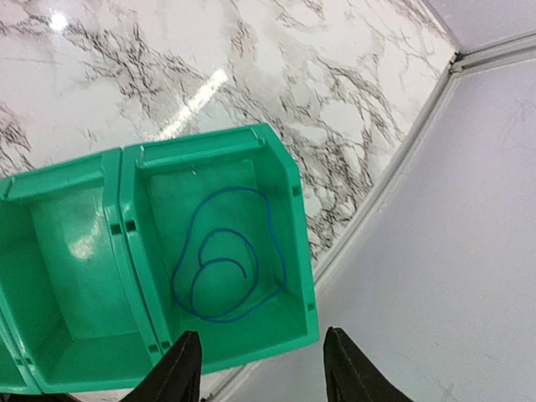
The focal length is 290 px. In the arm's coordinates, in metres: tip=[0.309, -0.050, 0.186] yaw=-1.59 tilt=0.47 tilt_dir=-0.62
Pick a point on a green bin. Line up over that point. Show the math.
Green bin: at (170, 176)
Where the gripper would land: (210, 243)
Error right in the image: about -0.034 m
Error up in the image: about 0.062 m
Image right, in the arm's axes = (cos(yaw), sin(yaw)) = (cos(-1.59), sin(-1.59)) = (-0.019, -1.000)
Image up, in the arm's axes = (-sin(yaw), cos(yaw)) = (1.000, -0.019)
Move = error right * image right + error up * image up = -0.034 * (-0.019, -1.000) + 0.062 * (1.000, -0.019) = (0.063, 0.033) m
New position = tip + move = (0.309, -0.050) + (0.063, 0.033) = (0.372, -0.017) m
Distance to move = sqrt(0.063^2 + 0.033^2) = 0.071 m
Already lined up (within 0.02 m)? 0.071 >= 0.02, so no
